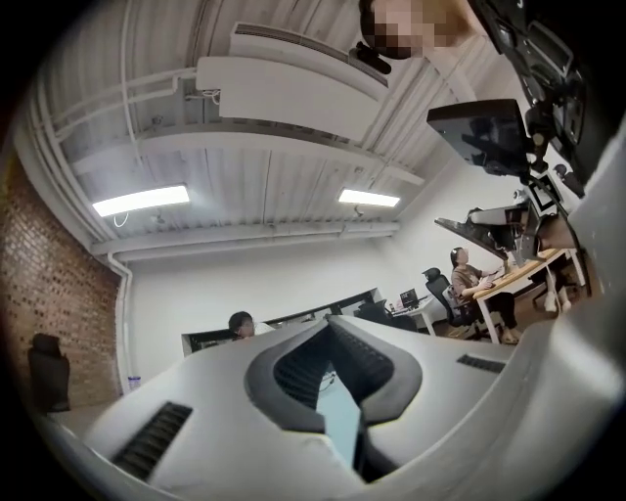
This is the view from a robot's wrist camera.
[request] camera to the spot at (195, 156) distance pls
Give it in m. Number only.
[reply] 1.09
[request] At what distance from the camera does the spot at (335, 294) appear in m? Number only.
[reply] 2.43
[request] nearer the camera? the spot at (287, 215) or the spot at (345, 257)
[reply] spot at (287, 215)
